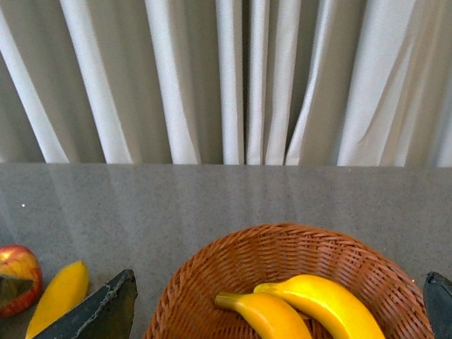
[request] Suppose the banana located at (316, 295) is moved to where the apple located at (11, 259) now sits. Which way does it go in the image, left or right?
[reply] left
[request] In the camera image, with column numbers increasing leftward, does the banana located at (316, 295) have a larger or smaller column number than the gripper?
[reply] smaller
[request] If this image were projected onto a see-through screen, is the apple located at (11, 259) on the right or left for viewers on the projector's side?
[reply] left
